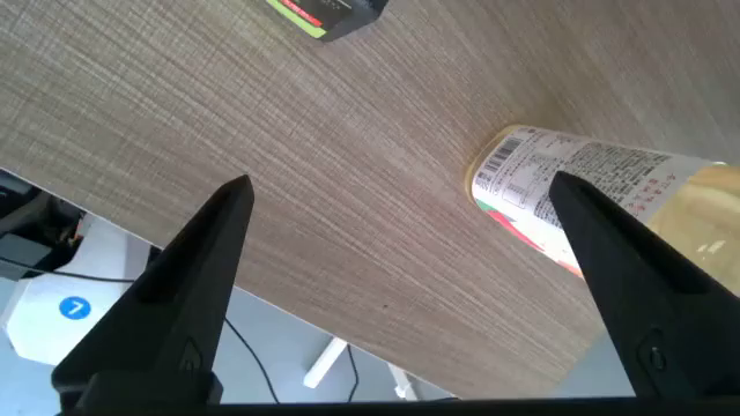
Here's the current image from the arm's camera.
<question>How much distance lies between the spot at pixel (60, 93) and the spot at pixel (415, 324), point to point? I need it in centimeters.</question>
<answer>26.0 cm.</answer>
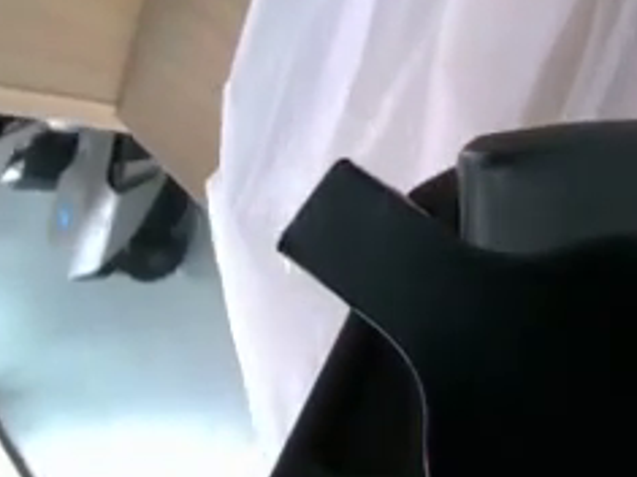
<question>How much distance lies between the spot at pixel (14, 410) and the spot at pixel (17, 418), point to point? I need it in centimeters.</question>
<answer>3.2 cm.</answer>
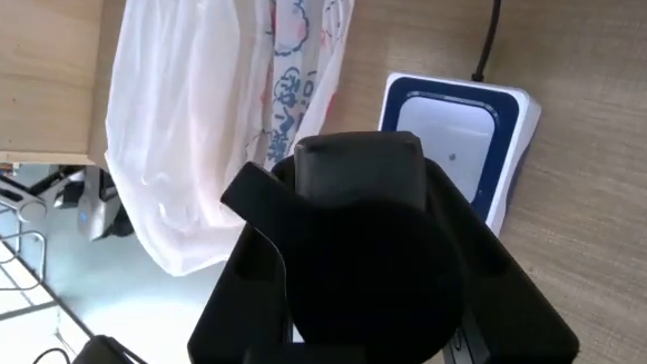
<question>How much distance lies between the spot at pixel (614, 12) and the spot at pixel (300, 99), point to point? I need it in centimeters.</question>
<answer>25.8 cm.</answer>
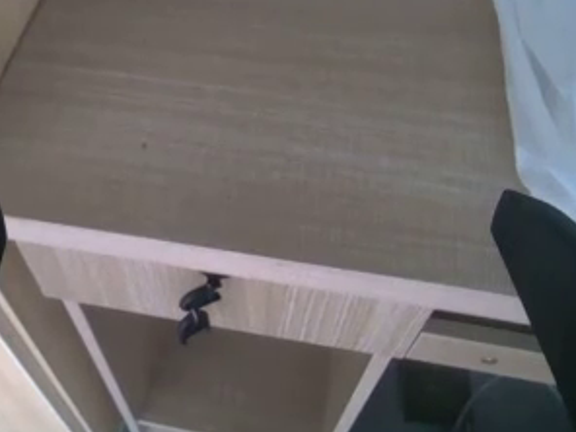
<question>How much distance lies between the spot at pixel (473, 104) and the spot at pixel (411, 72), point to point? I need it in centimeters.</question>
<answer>4.8 cm.</answer>
